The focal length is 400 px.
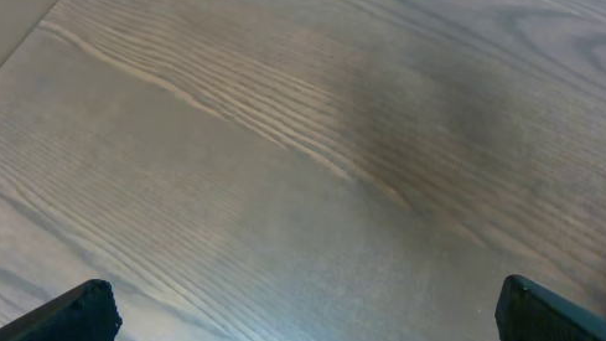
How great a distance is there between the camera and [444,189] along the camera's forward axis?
397 millimetres

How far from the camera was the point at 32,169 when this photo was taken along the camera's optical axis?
0.44 m

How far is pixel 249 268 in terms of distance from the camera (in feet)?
1.27

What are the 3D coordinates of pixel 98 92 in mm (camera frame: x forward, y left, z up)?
(462, 239, 92)

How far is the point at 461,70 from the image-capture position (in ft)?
1.43

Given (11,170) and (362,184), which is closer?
(362,184)

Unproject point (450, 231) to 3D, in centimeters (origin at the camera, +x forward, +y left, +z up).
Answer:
(38.4, -13.9, -5.7)

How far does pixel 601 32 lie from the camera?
0.44m

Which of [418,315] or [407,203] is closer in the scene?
[418,315]

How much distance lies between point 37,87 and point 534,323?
21.66 inches

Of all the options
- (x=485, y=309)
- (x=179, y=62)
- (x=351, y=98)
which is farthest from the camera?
(x=179, y=62)

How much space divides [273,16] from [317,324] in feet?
1.13

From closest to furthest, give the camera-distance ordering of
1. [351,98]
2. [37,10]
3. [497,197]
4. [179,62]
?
[497,197]
[351,98]
[179,62]
[37,10]

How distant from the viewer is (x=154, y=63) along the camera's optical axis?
18.46 inches

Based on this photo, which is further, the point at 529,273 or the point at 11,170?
the point at 11,170

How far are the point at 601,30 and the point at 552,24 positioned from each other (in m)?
0.05

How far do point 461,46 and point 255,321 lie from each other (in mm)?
360

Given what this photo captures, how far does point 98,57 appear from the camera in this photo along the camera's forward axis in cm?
47.8

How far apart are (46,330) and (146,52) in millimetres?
458

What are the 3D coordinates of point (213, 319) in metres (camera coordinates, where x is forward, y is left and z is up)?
(0.376, 0.083, -0.138)

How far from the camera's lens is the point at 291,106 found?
0.44m

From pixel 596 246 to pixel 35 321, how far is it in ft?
1.43

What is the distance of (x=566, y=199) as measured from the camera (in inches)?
15.15
